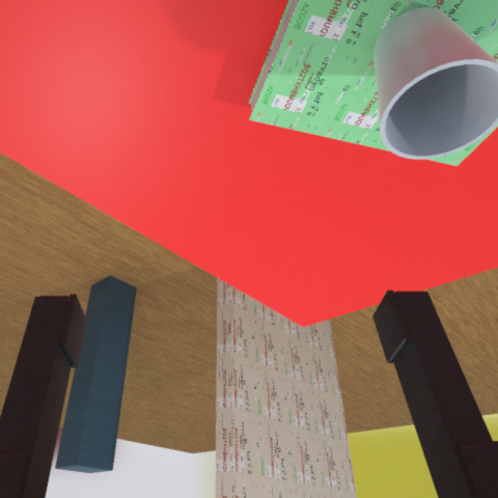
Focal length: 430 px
Estimate the distance between the camera and the cup.
[A] 11.9 inches
[B] 34.2 inches
[C] 7.0 inches
[D] 20.2 inches
Answer: A
Estimate the distance between the camera and the book.
[A] 12.5 inches
[B] 26.7 inches
[C] 18.3 inches
[D] 39.0 inches
Answer: A
Estimate the distance between the camera and the point at (327, 200).
[A] 19.0 inches
[B] 28.9 inches
Answer: A
